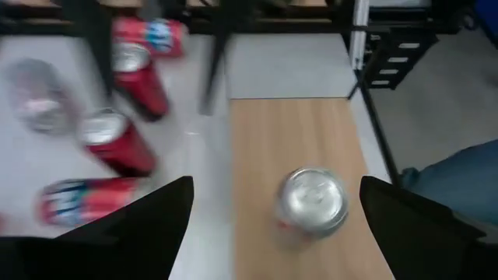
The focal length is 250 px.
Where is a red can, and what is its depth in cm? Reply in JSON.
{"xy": [137, 78], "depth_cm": 33.8}
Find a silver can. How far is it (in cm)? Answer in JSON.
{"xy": [312, 197], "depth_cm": 21.4}
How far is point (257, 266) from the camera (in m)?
0.298
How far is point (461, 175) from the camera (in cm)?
52.6
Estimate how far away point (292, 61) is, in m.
0.514
